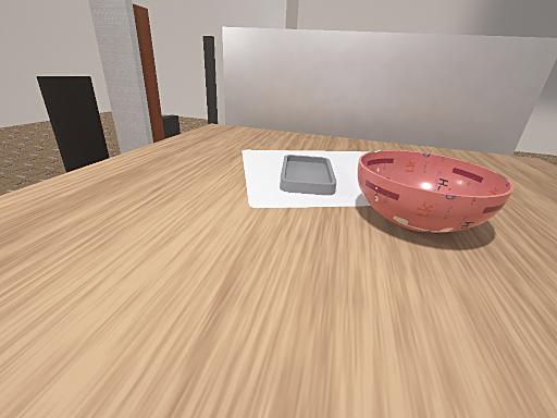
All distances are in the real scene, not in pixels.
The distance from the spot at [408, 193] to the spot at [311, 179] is 19.9 cm.
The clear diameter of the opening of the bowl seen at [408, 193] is 15.7 cm.
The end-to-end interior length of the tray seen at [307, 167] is 13.4 cm.
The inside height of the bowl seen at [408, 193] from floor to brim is 6.5 cm.
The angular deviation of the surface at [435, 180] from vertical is 29°.
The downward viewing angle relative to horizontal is 27°.
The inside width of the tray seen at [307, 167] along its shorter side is 7.4 cm.
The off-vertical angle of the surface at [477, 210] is 8°.
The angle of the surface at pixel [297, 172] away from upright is 90°.
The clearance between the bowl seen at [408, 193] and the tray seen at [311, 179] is 4.5 cm.
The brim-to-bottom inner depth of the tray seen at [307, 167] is 1.1 cm.
